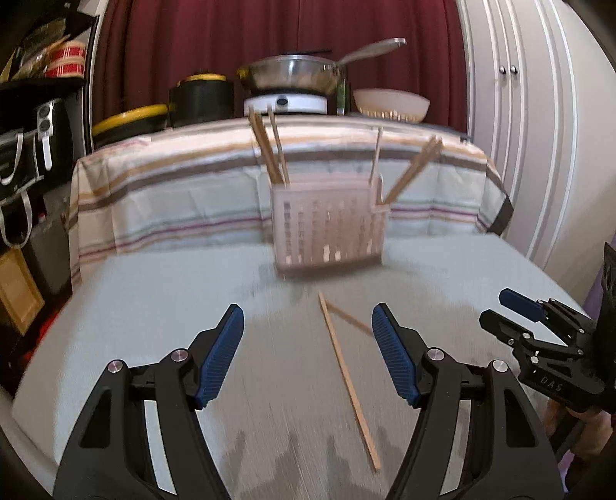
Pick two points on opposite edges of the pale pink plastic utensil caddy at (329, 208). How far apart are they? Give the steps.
Real size ≈ 14.7 cm
Opposite edges: (327, 173), (334, 264)
Size in the image = √((334 − 327)² + (264 − 173)²) = 91 px
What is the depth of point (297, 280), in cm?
36.2
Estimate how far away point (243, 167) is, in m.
0.479
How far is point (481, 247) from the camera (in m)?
0.451
